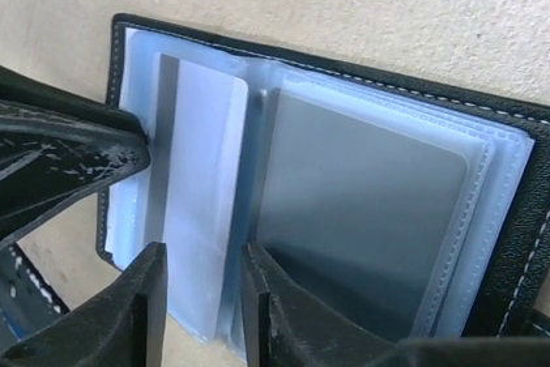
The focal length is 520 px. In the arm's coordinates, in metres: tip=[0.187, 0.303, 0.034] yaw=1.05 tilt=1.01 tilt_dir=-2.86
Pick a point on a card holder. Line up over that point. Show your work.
Card holder: at (421, 196)
Where the gripper would land: (230, 243)
Gap right in the picture ≈ 0.056 m
Gap up in the picture ≈ 0.024 m
Picture right, in the arm's axes = (cos(yaw), sin(yaw)) = (cos(1.05), sin(1.05)) = (0.498, 0.867)
Picture up, in the arm's axes = (-sin(yaw), cos(yaw)) = (-0.867, 0.498)
Move = gap right × picture right + gap up × picture up = 0.056 × (0.498, 0.867) + 0.024 × (-0.867, 0.498) = (0.007, 0.061) m
Target = tip + move = (0.187, 0.303) + (0.007, 0.061) = (0.194, 0.364) m
Distance to move = √(0.007² + 0.061²) = 0.061 m
Already lined up (within 0.02 m)? 0.061 ≥ 0.02, so no
